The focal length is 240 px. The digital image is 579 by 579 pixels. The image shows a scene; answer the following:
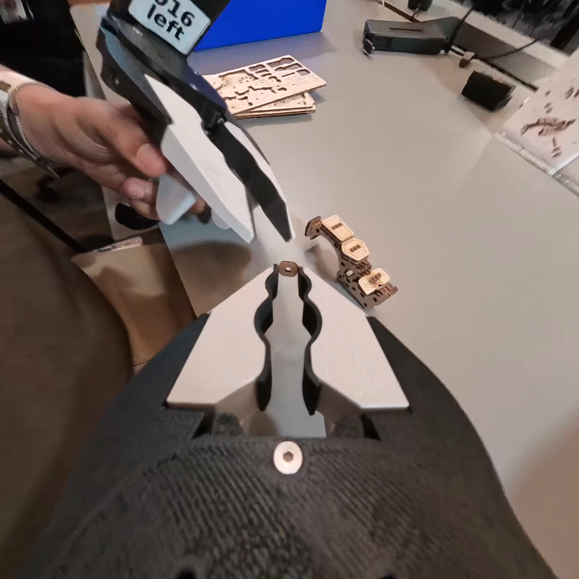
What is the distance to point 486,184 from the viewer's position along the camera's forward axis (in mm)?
273

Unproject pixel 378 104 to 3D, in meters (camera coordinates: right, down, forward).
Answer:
(0.123, -0.256, 0.337)

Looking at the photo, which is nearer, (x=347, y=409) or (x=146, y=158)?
(x=347, y=409)

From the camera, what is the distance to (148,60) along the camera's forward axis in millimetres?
134

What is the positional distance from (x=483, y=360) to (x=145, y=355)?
29.4cm

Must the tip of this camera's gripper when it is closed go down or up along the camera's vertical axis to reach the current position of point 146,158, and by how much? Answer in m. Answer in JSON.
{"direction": "up", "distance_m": 0.059}

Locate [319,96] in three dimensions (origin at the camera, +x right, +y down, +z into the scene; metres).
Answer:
(0.042, -0.269, 0.339)

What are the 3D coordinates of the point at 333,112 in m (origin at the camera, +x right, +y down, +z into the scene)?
(0.058, -0.236, 0.323)

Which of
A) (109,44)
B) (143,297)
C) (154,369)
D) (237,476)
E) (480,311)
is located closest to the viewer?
(237,476)

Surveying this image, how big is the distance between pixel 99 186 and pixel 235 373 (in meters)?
1.55

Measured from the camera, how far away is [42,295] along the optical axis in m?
0.18

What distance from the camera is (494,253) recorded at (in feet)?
0.75

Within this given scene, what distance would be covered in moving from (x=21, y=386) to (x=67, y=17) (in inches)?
33.38

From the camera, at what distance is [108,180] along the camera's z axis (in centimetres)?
19.4

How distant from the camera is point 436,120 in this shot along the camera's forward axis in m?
0.33

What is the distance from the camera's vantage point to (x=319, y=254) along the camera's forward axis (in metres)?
0.22

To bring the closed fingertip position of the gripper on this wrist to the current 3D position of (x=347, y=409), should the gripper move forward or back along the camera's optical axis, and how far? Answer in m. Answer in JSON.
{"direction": "back", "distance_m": 0.087}

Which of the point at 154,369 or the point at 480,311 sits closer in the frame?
the point at 154,369

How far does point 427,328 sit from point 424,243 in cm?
8.6

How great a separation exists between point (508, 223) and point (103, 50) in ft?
1.13

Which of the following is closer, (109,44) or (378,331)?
(378,331)

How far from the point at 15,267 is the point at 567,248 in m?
0.47

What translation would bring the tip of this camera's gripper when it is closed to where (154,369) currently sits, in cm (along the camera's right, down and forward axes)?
(-4.0, 3.8, -8.0)

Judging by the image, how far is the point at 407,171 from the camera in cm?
27.6

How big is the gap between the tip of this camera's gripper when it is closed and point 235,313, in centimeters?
6.6

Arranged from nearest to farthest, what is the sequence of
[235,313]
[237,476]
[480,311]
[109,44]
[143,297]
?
[237,476] < [235,313] < [109,44] < [480,311] < [143,297]

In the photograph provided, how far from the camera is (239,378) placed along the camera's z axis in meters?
0.07
